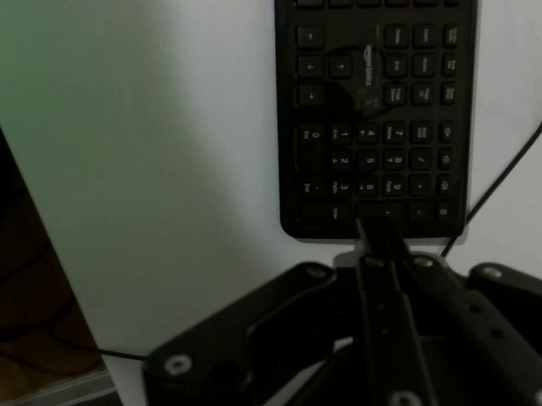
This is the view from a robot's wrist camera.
<question>depth of point 278,21
Round it.</question>
<answer>It's roughly 11 inches from the lens.</answer>
<question>What depth would a depth sensor at the camera report for point 140,348? Round it.</question>
<answer>That's 13 inches.</answer>
<question>the depth at point 174,82? Round it.</question>
<answer>I'd say 12 inches.</answer>
<question>Is point 460,129 more than 30 inches from where the picture was taken?</question>
<answer>no</answer>
<question>Distance from camera to point 145,173: does it exceed 6.9 inches?</question>
<answer>yes</answer>
<question>Depth estimate for point 152,292, please. Round it.</question>
<answer>Point 152,292 sits about 13 inches away.</answer>
<question>Determine the distance from point 152,292 to point 140,348. Round it.</question>
<answer>Best guess: 2 inches.</answer>
